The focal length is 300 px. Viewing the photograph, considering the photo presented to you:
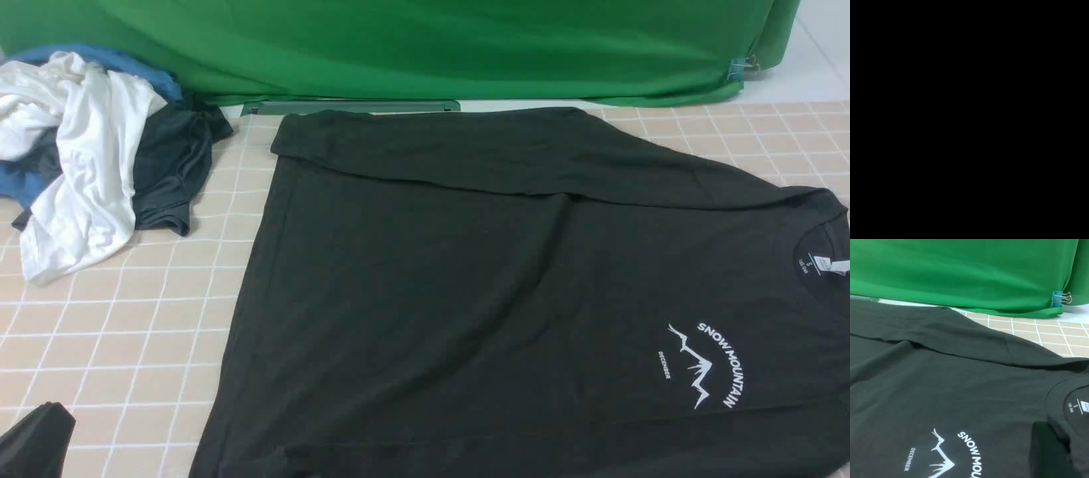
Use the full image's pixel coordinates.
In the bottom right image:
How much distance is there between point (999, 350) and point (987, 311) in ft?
0.549

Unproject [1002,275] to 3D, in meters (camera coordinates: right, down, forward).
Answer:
(0.067, -0.168, 0.613)

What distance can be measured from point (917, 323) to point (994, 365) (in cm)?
18.1

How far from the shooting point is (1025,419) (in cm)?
35.6

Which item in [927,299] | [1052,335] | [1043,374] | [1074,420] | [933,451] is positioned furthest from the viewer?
[927,299]

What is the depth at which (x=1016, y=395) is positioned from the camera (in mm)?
395

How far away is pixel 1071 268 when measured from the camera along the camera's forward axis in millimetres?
597

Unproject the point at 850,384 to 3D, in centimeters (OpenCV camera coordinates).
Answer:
(-15.4, 3.4, 38.9)

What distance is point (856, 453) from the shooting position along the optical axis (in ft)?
0.970

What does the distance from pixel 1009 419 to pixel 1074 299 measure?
0.385 m

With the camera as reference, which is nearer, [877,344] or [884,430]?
[884,430]

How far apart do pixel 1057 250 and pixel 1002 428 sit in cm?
38.8

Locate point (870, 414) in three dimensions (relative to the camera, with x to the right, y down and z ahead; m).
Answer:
(-0.114, 0.064, 0.345)

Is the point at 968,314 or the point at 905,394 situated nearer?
the point at 905,394

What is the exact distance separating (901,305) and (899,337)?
164 mm

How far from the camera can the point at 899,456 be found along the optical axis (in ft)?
0.973

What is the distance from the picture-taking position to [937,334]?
1.693 feet

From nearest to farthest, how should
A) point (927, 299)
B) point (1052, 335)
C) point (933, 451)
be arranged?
point (933, 451)
point (1052, 335)
point (927, 299)

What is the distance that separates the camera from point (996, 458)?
0.303 m

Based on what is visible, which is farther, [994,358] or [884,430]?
[994,358]

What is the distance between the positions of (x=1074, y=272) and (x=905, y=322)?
0.348 m

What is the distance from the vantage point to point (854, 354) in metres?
0.450

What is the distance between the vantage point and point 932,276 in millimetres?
634
